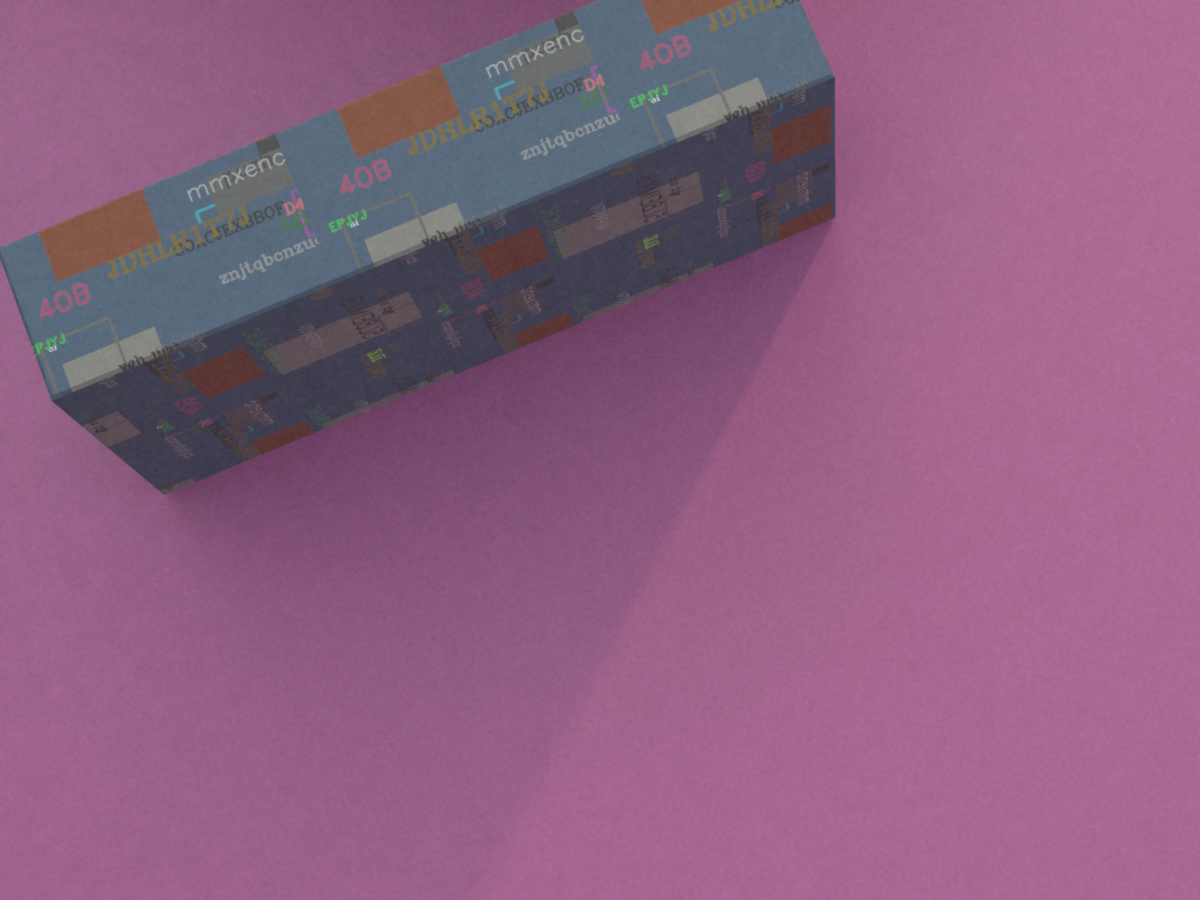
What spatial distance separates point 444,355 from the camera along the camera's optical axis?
0.638 m

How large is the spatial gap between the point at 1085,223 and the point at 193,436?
22.1cm

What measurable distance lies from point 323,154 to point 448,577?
0.405ft

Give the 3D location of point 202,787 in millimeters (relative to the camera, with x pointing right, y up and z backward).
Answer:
(-95, -81, -640)

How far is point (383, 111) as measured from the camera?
0.569 meters

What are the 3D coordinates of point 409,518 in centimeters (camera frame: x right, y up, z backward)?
(-4.6, -1.7, -65.0)

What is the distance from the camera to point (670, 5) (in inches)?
22.39

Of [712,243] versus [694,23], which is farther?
[712,243]

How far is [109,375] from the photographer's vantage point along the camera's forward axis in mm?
562

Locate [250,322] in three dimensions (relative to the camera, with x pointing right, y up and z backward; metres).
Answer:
(-0.074, 0.027, -0.565)

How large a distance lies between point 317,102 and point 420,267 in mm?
118

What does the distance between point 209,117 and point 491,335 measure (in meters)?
0.101

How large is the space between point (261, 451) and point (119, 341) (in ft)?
0.312

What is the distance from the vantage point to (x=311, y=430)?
0.653 m

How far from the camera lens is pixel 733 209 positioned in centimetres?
62.0

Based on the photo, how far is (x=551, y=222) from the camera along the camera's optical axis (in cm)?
57.9

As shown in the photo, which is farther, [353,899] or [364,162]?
[353,899]

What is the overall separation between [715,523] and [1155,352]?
113mm

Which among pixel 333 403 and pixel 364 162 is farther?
pixel 333 403

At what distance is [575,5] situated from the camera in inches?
26.61

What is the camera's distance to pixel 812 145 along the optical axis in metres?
0.599
